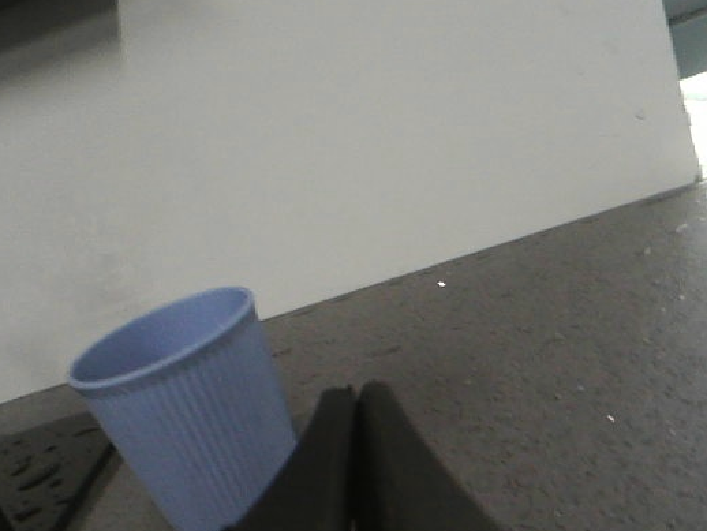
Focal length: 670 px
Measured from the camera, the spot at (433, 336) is 45 centimeters away.
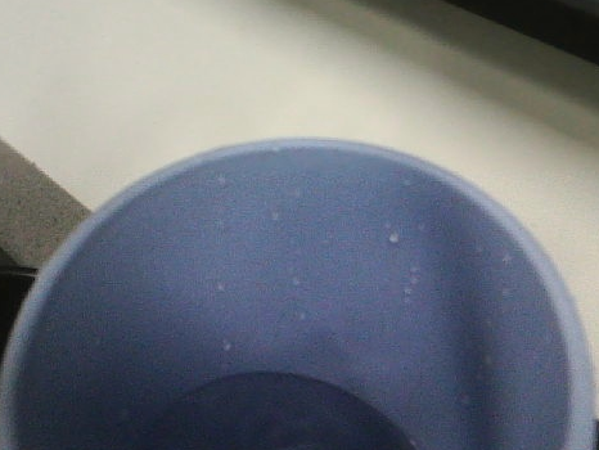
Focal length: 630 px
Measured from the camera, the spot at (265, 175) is 12 centimeters away.
